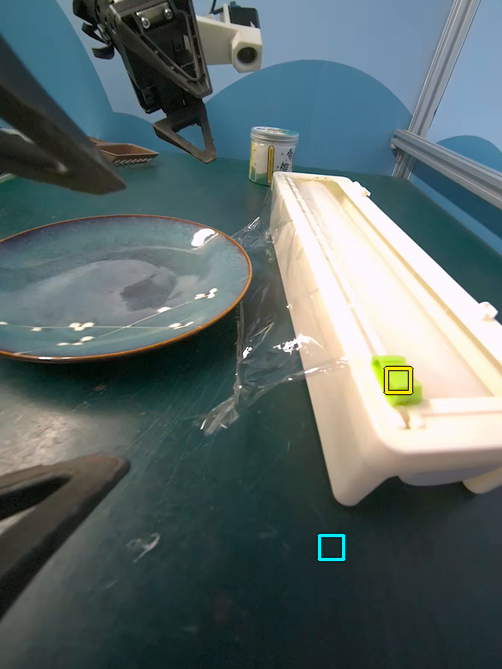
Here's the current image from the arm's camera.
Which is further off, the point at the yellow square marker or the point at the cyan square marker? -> The point at the cyan square marker.
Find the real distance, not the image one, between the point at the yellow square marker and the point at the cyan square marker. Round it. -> Around 9 centimeters.
